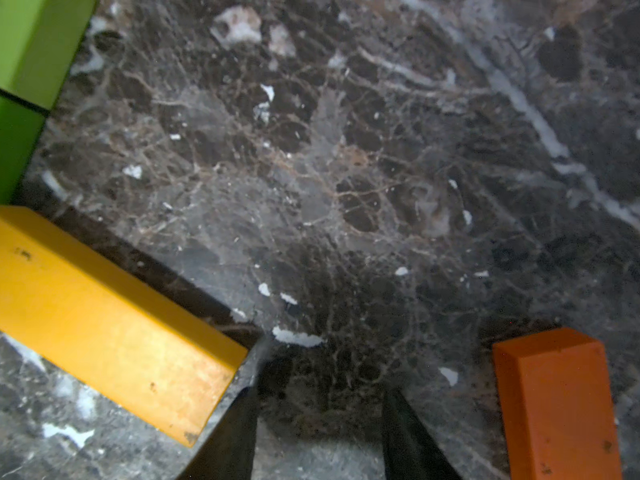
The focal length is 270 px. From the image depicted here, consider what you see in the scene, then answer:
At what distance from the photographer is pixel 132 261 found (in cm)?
9.5

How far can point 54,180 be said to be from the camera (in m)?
0.094

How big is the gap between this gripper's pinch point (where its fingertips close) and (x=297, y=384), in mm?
10

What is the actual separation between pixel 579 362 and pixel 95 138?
17.6 cm

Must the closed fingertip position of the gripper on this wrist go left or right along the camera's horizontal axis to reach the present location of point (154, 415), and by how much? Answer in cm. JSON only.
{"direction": "left", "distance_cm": 5.2}

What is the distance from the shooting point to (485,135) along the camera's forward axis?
0.096 m

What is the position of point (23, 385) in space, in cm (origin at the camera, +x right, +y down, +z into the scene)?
(-10.9, 4.9, 9.6)

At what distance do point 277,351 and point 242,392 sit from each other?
17mm

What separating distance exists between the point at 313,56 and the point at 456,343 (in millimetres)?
108

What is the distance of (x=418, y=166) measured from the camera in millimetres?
96

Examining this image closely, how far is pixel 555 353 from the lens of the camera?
8.6 centimetres

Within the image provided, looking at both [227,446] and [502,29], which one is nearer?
[227,446]

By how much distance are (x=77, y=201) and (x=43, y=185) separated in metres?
0.013

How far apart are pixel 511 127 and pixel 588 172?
3.2 centimetres

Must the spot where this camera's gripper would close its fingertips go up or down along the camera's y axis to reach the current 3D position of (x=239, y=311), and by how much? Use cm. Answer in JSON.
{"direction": "up", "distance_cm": 2.8}

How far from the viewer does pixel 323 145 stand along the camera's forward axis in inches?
3.74

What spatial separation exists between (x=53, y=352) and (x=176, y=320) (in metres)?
0.037

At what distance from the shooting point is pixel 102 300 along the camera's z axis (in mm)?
81

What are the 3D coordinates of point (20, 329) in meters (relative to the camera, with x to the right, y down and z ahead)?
(-0.092, 0.026, 0.081)

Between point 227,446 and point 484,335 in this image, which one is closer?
point 227,446

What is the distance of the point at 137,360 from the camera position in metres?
0.082

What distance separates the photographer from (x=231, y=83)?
0.307 ft

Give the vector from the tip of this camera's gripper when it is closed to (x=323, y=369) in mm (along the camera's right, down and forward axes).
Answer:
(2, -8, 4)

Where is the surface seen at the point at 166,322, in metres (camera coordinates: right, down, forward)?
(-0.048, 0.024, 0.083)

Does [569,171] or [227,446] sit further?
[569,171]
